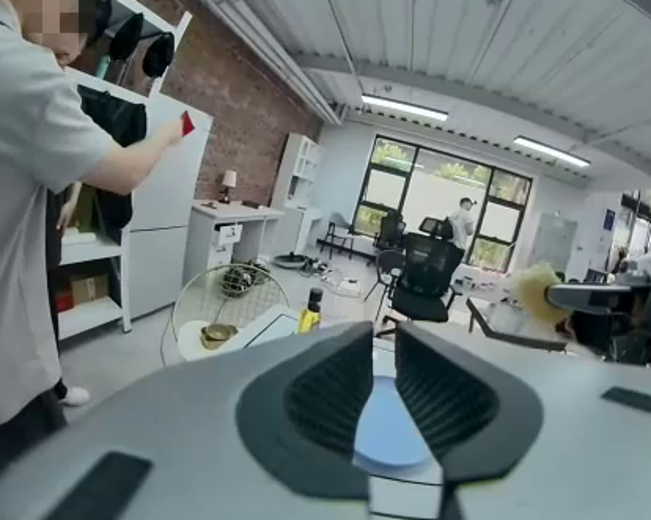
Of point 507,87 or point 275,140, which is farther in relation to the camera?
point 275,140

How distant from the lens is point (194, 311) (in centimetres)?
201.6

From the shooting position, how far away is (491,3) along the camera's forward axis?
0.784 meters

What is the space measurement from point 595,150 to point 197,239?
506.8 centimetres

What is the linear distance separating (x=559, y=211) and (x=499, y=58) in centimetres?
384.6

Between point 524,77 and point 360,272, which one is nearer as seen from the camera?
point 524,77

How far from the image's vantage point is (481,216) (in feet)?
12.936

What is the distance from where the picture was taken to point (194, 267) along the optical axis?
92.30 inches

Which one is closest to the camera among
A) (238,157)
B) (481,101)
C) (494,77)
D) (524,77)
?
(524,77)

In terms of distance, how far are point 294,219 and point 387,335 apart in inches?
90.14

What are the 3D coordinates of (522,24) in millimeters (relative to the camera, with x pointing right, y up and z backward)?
(1423, 1756, -822)

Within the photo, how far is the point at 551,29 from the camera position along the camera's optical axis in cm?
70.5

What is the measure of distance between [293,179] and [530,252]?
467.7cm

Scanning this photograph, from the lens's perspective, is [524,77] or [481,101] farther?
[481,101]

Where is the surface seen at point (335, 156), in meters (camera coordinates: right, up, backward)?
(0.152, 2.075, -4.494)

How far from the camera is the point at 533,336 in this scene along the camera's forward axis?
1.185m

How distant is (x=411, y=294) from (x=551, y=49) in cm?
262.2

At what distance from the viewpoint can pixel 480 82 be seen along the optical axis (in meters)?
1.829

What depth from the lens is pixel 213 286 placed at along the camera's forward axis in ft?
7.981

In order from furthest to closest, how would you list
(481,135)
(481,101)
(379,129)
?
(379,129) > (481,135) > (481,101)

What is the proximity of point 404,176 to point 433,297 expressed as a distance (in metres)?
2.861

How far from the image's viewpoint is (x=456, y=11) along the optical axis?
40.43 inches

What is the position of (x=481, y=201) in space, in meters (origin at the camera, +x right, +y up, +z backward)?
(3.029, 1.056, -3.872)
